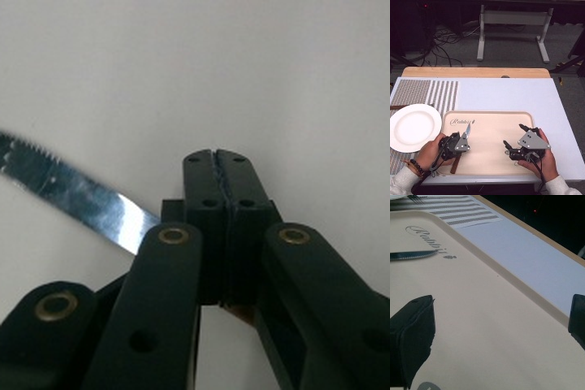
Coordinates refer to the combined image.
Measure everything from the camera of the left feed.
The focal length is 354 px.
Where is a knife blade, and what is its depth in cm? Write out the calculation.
Position in the image: (48, 178)
Edges: (39, 196), (61, 160)
Apparent span = sqrt((61 - 39)**2 + (196 - 160)**2) = 42 px
Real span ~ 1.5 cm
Distance = focal length * real span / apparent span = 354 * 1.5 / 42 = 12.6 cm
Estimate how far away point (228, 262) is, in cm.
8.5
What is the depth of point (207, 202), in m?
0.085
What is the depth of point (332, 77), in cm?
11.2
